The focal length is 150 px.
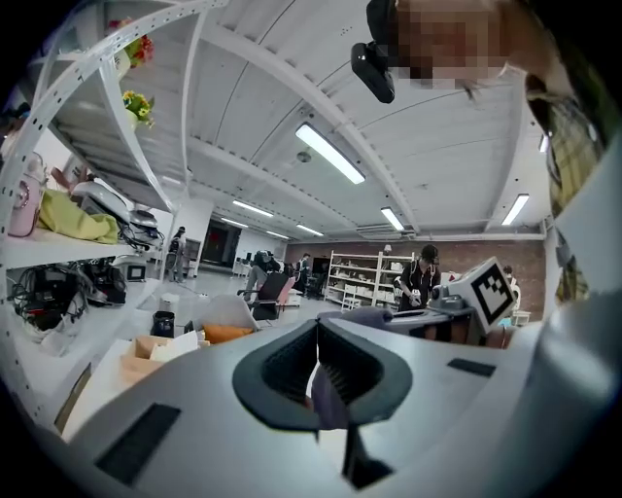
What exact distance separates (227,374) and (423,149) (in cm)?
258.6

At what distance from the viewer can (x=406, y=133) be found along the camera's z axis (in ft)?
4.612

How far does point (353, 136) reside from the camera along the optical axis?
1497 mm

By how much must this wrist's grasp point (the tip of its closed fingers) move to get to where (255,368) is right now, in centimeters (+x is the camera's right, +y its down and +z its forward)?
(-3.6, 0.5, -5.3)

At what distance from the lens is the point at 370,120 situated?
1386mm

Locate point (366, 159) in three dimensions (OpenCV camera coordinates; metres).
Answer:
(0.747, -1.253, 1.816)

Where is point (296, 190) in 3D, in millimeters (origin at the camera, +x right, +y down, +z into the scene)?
(-401, -1387, 3367)

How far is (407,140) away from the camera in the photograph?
1501 mm

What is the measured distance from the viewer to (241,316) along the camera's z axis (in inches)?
40.38

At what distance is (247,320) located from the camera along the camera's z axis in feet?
3.354

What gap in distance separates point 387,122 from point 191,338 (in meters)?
2.409

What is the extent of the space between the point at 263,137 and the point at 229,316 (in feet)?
8.162

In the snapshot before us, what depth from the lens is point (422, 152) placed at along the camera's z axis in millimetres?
1584

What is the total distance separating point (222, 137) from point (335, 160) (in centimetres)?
201.0

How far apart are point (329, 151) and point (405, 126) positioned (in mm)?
1017

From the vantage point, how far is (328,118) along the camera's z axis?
130.1 centimetres

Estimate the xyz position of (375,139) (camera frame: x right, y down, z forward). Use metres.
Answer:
(0.849, -1.489, 1.658)

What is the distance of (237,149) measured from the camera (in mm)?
2230

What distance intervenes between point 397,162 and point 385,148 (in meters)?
0.369
